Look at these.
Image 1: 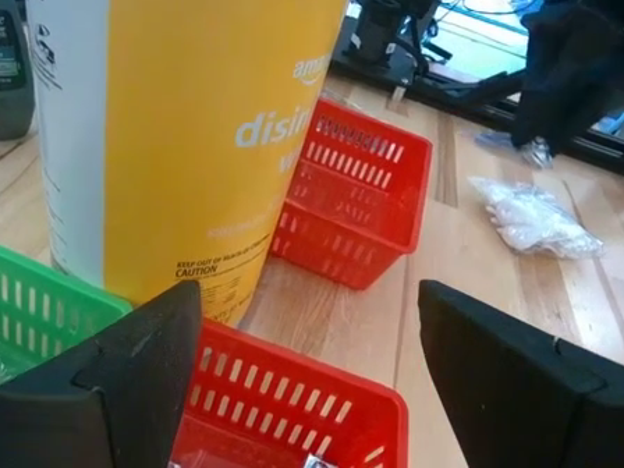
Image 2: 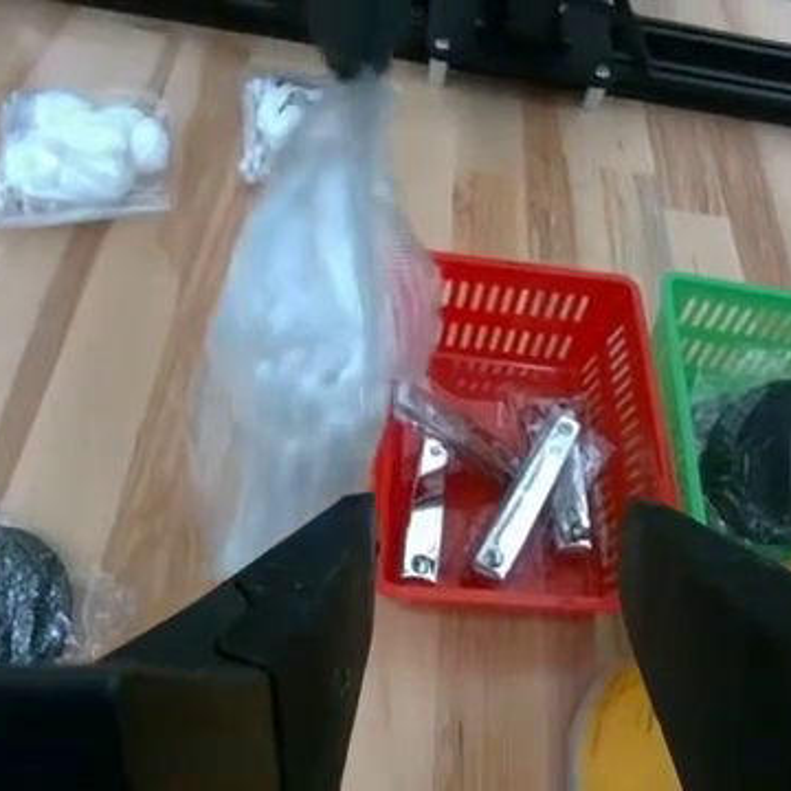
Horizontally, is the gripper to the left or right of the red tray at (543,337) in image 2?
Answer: Left
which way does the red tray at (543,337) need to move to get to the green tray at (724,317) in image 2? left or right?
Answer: Right
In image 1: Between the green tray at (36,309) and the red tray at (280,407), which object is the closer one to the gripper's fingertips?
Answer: The red tray
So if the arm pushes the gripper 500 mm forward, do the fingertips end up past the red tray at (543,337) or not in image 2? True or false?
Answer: True
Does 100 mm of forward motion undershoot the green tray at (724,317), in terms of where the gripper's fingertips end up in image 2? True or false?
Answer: True
